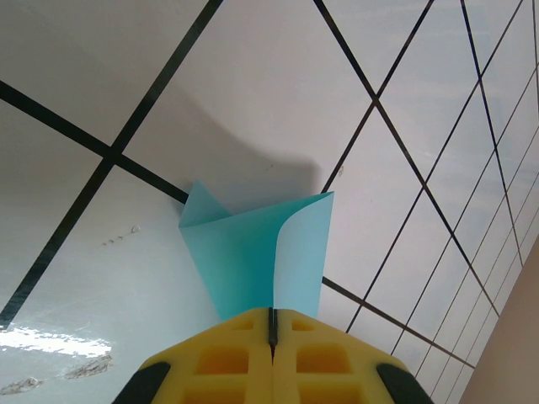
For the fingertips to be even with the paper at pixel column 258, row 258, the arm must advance 2.8 centimetres.
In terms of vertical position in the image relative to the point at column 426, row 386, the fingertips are further up.
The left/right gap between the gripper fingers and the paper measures 0.5 centimetres left.
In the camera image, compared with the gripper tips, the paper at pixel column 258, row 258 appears higher.
